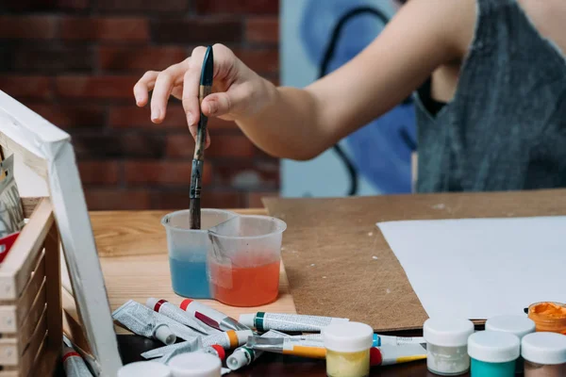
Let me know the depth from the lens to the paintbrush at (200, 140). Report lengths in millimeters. 1002 millimeters
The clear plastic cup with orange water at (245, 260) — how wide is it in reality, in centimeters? 6.6 centimeters
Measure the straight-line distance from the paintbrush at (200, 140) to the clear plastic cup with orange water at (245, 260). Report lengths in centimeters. 12.3 centimeters
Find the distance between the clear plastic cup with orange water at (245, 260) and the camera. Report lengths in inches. 38.3 inches
